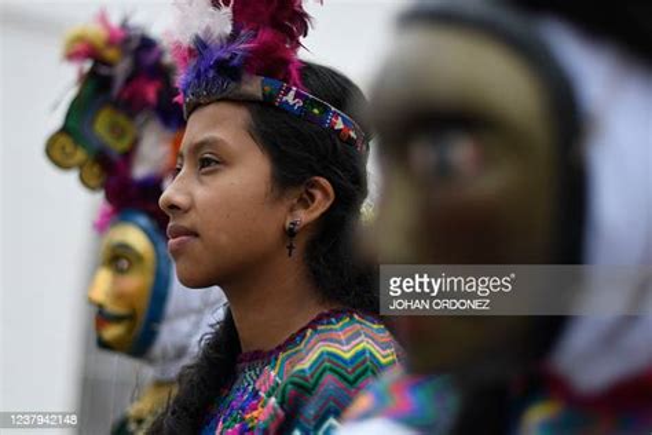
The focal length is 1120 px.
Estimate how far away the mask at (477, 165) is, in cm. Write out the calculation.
Edges: (470, 0), (482, 374)
Real span ≈ 33.0 cm
Apparent span = sqrt((482 - 470)^2 + (374 - 0)^2) = 374 px
Distance from the camera = focal length * real span / apparent span = 1120 * 33.0 / 374 = 98.8 cm
